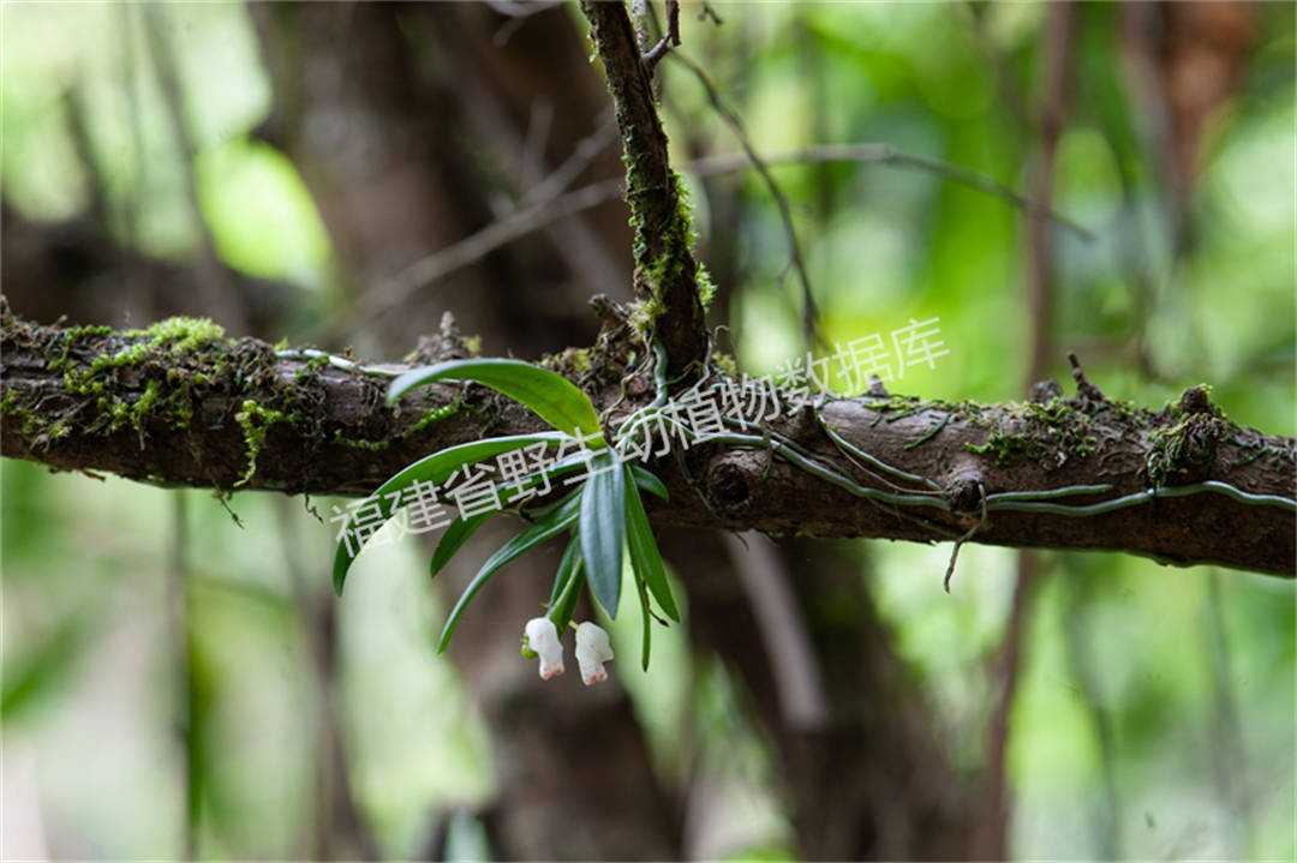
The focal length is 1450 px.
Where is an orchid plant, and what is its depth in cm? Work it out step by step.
Pixel: (574, 511)
Endpoints: (432, 367), (647, 665)
Span in pixels = √((647 - 432)² + (665 - 367)²) = 367 px
Physical span ≈ 7.9 cm
Depth = focal length × physical span / span in pixels = 1450 × 7.9 / 367 = 31.2 cm
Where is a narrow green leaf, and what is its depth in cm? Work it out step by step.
Pixel: (435, 475)
Endpoints: (334, 553), (560, 432)
Span in pixels = √((560 - 334)² + (553 - 432)²) = 256 px
Physical span ≈ 5.5 cm
Depth = focal length × physical span / span in pixels = 1450 × 5.5 / 256 = 31.2 cm
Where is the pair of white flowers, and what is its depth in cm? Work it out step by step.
Pixel: (584, 649)
Endpoints: (527, 635), (609, 660)
Span in pixels = √((609 - 527)² + (660 - 635)²) = 86 px
Physical span ≈ 1.8 cm
Depth = focal length × physical span / span in pixels = 1450 × 1.8 / 86 = 30.3 cm
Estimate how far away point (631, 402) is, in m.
0.334
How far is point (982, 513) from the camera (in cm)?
33.4
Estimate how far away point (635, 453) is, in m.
0.327
